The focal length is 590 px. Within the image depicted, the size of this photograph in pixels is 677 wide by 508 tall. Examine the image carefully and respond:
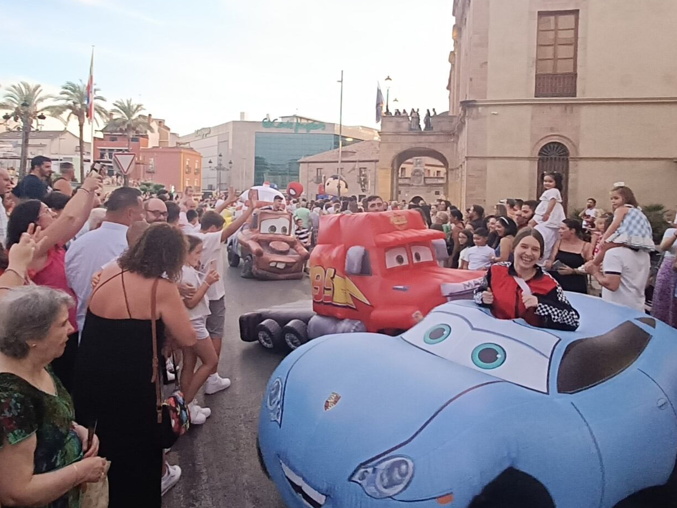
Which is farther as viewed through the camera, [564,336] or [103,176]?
[103,176]

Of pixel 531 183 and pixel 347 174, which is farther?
pixel 347 174

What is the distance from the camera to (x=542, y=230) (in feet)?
29.1

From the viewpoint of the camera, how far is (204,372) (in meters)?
4.52

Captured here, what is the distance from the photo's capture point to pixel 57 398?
229 centimetres

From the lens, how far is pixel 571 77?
22457 mm

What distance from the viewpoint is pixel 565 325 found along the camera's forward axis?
3501 mm

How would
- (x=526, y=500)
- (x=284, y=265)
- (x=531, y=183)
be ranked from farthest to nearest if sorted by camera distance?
1. (x=531, y=183)
2. (x=284, y=265)
3. (x=526, y=500)

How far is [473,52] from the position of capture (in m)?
23.0

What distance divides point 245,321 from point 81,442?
518 cm

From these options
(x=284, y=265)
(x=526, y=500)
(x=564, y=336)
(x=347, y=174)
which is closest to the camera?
(x=526, y=500)

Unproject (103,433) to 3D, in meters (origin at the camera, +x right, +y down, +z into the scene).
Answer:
(-1.18, 0.89, 3.07)

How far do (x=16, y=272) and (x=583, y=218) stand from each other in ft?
47.1

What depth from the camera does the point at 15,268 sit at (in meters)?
3.34

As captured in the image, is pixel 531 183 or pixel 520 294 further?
pixel 531 183

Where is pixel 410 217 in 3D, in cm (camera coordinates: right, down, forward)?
(90, -46, 737)

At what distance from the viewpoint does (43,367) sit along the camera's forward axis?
89.4 inches

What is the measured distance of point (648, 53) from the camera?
21.6 metres

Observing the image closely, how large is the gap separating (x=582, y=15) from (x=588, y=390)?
22.7 meters

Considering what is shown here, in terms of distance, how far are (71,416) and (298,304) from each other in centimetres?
576

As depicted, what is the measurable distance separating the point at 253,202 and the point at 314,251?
3.27 ft

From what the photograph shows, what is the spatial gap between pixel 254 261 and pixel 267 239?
1.96 ft

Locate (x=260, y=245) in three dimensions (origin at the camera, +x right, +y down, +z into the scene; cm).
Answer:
(-177, -22, 1342)
